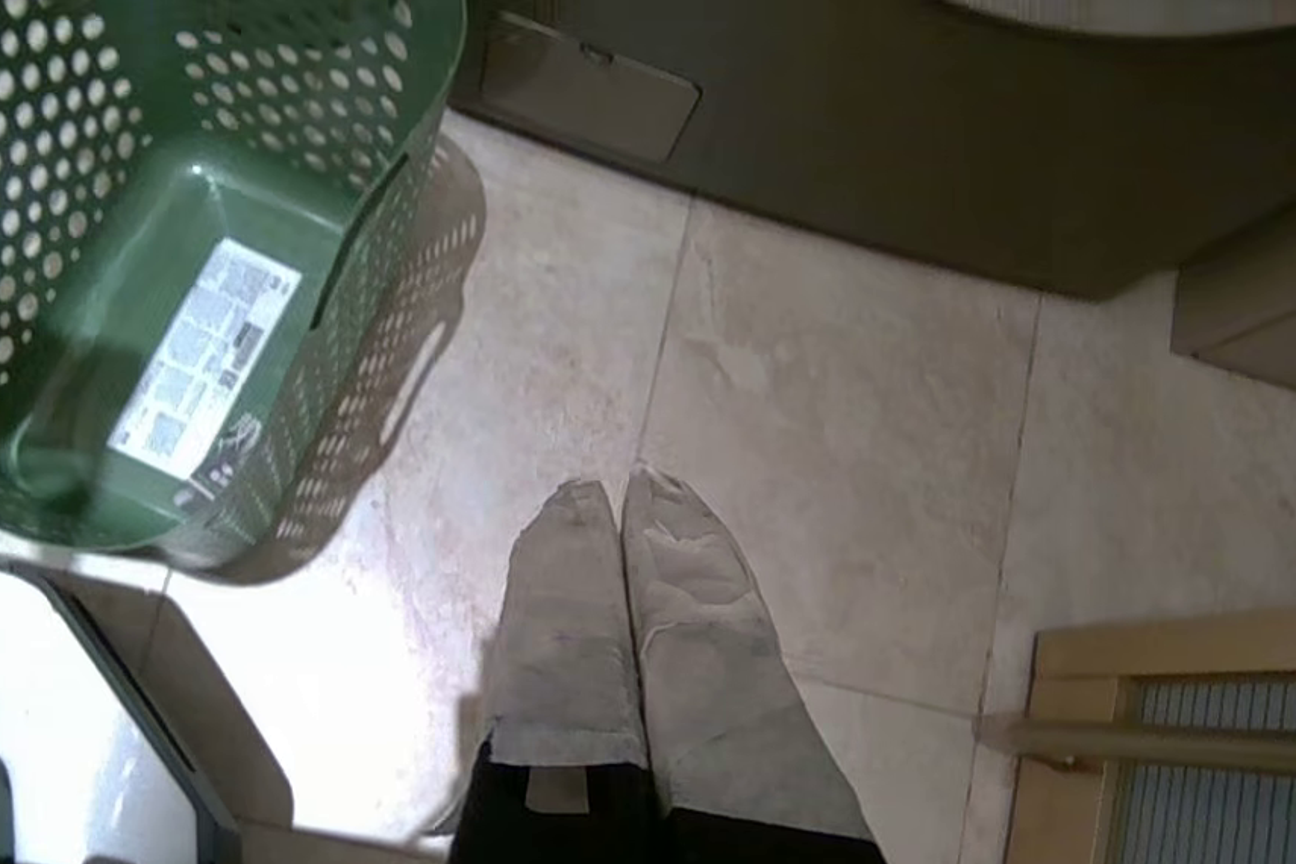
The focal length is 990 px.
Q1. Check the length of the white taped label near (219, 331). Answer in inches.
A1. 7.6 inches.

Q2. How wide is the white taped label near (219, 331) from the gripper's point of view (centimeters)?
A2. 7.1 centimeters.

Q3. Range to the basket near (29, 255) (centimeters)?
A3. 69.7 centimeters.

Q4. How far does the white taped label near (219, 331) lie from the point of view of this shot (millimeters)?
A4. 791 millimeters.

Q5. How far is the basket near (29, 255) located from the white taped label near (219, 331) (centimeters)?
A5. 14.5 centimeters.

